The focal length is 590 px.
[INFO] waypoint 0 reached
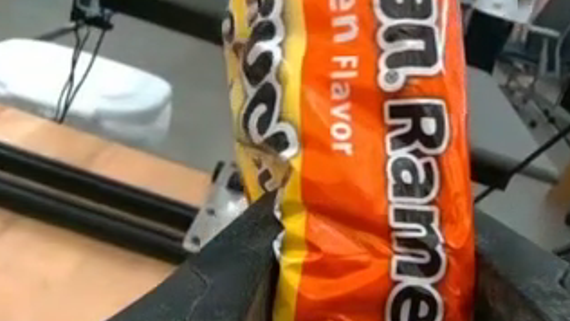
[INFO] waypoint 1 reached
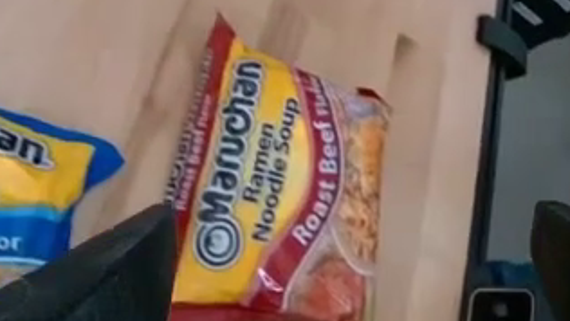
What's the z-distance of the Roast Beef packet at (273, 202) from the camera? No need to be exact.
about 269 mm
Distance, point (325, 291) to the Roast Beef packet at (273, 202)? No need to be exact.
about 49 mm
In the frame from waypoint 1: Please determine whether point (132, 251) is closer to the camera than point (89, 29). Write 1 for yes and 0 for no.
1
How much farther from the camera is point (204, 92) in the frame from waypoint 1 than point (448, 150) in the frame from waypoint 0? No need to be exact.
198 mm
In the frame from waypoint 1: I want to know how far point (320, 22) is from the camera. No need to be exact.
about 351 mm
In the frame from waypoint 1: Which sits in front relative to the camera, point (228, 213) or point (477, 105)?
point (228, 213)
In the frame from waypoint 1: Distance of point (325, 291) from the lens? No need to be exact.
about 278 mm
